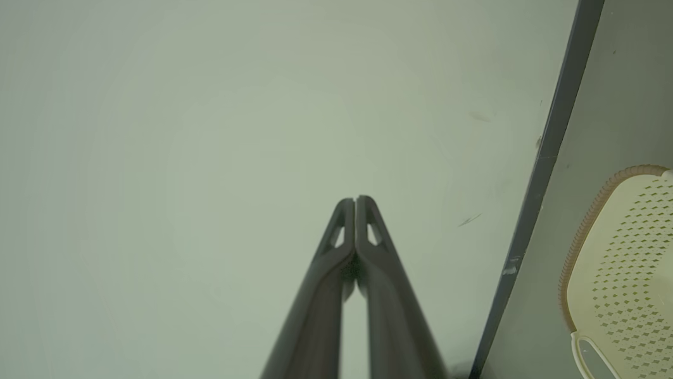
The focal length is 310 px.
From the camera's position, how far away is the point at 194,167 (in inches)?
21.09

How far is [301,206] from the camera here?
60.6 cm

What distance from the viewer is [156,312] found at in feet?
2.12

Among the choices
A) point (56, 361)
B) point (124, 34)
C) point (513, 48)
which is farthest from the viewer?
point (56, 361)

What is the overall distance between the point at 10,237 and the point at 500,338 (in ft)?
3.84

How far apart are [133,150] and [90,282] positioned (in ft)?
0.96

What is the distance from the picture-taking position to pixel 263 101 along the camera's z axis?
50.6 centimetres

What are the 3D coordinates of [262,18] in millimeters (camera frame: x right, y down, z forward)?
(-106, -246, 452)

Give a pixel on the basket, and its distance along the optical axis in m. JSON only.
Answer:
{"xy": [651, 274], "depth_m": 0.425}

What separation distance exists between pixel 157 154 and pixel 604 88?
2.429ft

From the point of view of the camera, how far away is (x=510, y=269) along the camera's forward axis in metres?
0.79

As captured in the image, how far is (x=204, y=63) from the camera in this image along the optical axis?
1.520ft

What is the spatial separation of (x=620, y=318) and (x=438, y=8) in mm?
528

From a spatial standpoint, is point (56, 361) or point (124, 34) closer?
point (124, 34)

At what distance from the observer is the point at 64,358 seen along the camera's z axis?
65.4cm

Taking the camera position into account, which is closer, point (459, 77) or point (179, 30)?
point (179, 30)

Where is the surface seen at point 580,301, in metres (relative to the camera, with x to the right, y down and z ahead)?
(0.366, 0.168, 0.449)

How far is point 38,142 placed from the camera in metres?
0.47
